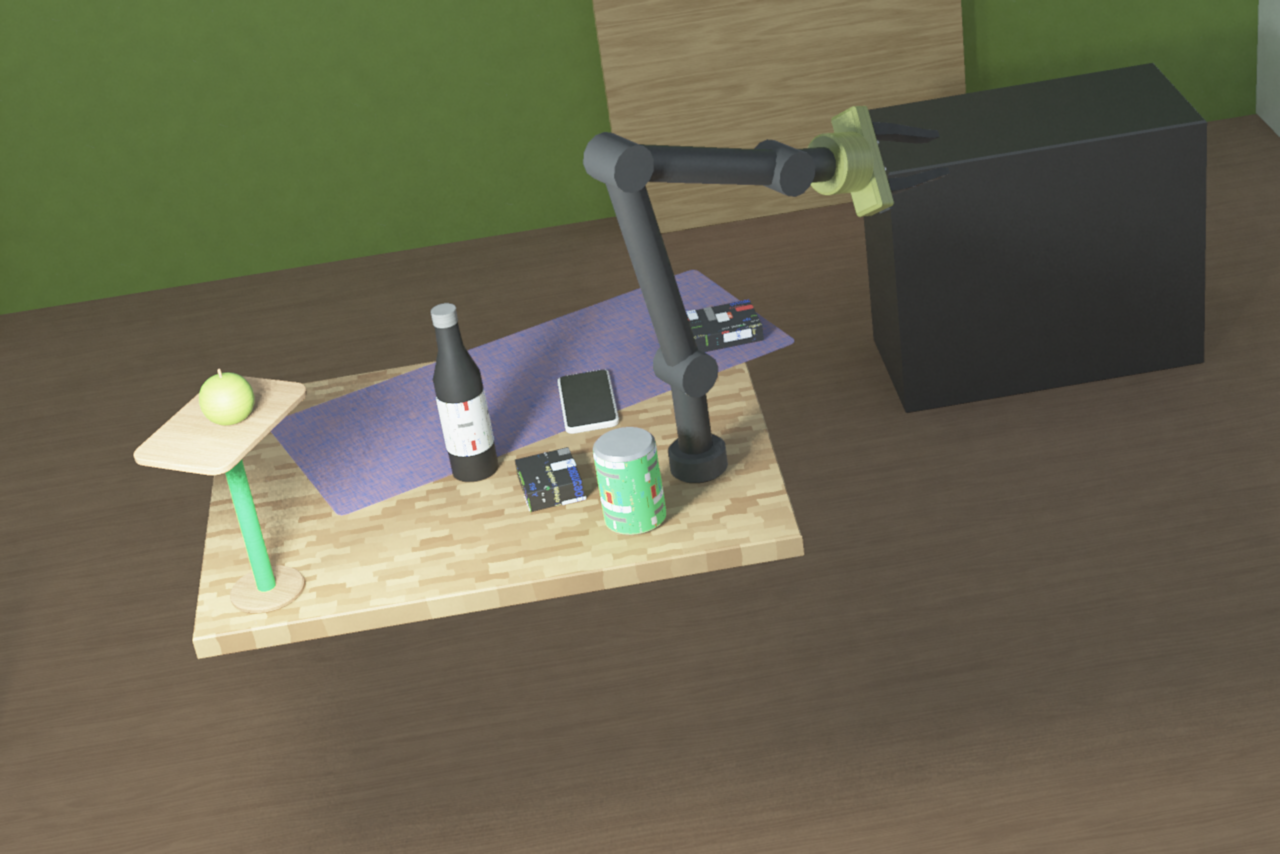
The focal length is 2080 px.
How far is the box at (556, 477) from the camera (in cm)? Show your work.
Real size ≈ 7.1 cm
Endpoints: (521, 486), (578, 472)
Size in pixels = √((578 − 521)² + (486 − 472)²) = 59 px
Depth = focal length × real size / size in pixels = 2080 × 7.1 / 59 = 250.3 cm
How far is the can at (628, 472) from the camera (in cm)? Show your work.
Real size ≈ 12.5 cm
Endpoints: (621, 428), (639, 533)
Size in pixels = √((639 − 621)² + (533 − 428)²) = 107 px
Depth = focal length × real size / size in pixels = 2080 × 12.5 / 107 = 243.0 cm
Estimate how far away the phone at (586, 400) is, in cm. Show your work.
Real size ≈ 6.7 cm
Endpoints: (562, 405), (613, 396)
Size in pixels = √((613 − 562)² + (405 − 396)²) = 52 px
Depth = focal length × real size / size in pixels = 2080 × 6.7 / 52 = 268.0 cm
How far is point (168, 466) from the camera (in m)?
2.273
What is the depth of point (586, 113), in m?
5.251
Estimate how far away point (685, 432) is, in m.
2.518
